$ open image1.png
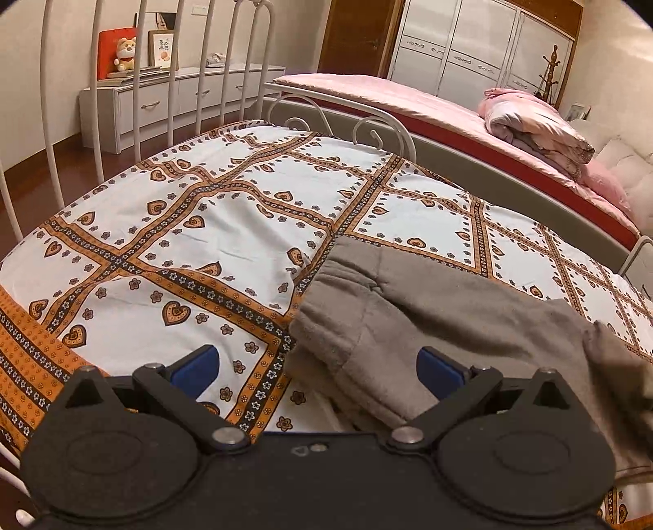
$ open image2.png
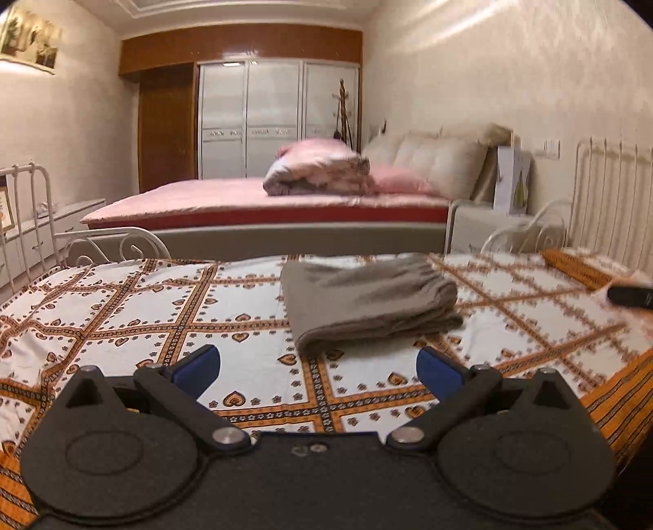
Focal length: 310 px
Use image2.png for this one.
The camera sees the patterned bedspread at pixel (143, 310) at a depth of 36.5 centimetres.
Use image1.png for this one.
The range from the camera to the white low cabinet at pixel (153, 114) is 128.4 centimetres.
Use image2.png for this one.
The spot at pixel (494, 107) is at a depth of 127.2 centimetres.
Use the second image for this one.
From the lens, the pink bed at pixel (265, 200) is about 124.8 centimetres away.
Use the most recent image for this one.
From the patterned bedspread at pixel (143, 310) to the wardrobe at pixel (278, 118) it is 359.8 centimetres.
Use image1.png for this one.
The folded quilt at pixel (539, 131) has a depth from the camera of 85.1 centimetres.
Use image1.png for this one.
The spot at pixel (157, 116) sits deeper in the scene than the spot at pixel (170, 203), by 99.6 centimetres.
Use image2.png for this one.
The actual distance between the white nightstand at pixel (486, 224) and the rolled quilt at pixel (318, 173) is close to 73.5 centimetres.
